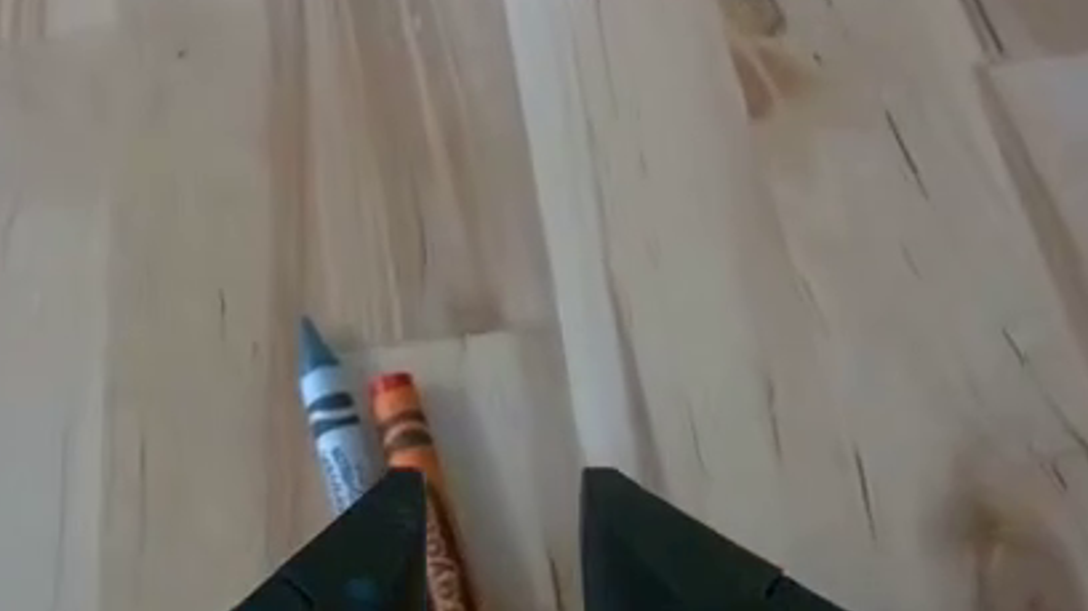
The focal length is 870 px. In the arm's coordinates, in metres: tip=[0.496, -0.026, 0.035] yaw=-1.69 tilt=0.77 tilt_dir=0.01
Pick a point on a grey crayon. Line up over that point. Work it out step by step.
Grey crayon: at (334, 420)
Where the gripper would land: (523, 570)
Gap right in the picture ~ -0.031 m
Gap up in the picture ~ 0.026 m
Picture right, in the arm's axes = (cos(yaw), sin(yaw)) = (cos(-1.69), sin(-1.69)) = (-0.119, -0.993)
Picture up, in the arm's axes = (-sin(yaw), cos(yaw)) = (0.993, -0.119)
Move = gap right * picture right + gap up * picture up = -0.031 * (-0.119, -0.993) + 0.026 * (0.993, -0.119) = (0.030, 0.028) m
Goal = tip + move = (0.496, -0.026) + (0.030, 0.028) = (0.526, 0.002) m
Distance to move = sqrt(0.030**2 + 0.028**2) = 0.041 m
Lined up before moving (within 0.02 m)? 0.041 >= 0.02, so no
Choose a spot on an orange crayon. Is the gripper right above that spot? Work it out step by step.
Orange crayon: at (446, 596)
Where the gripper would land: (523, 570)
Gap right in the picture ~ -0.012 m
Gap up in the picture ~ -0.004 m
Picture right, in the arm's axes = (cos(yaw), sin(yaw)) = (cos(-1.69), sin(-1.69)) = (-0.119, -0.993)
Picture up, in the arm's axes = (-sin(yaw), cos(yaw)) = (0.993, -0.119)
Move = gap right * picture right + gap up * picture up = -0.012 * (-0.119, -0.993) + (-0.004) * (0.993, -0.119) = (-0.003, 0.012) m
Goal = tip + move = (0.496, -0.026) + (-0.003, 0.012) = (0.493, -0.014) m
Distance to move = sqrt((-0.003)**2 + 0.012**2) = 0.012 m
Lined up (within 0.02 m)? 0.012 < 0.02, so yes
